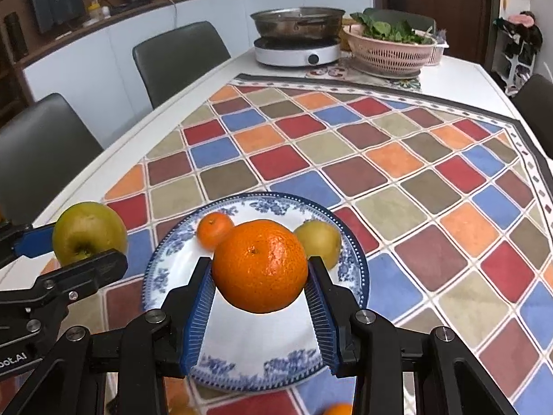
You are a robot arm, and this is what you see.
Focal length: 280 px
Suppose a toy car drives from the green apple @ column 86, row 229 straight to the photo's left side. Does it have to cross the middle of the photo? No.
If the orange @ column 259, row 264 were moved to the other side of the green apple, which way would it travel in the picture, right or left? Left.
